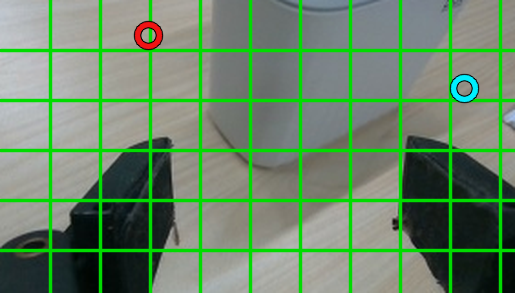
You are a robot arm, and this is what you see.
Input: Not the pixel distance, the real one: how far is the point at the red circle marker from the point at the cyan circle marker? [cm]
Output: About 26.1 cm apart.
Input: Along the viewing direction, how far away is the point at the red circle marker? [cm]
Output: It's 30.8 cm away.
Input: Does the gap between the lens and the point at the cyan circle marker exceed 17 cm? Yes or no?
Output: yes
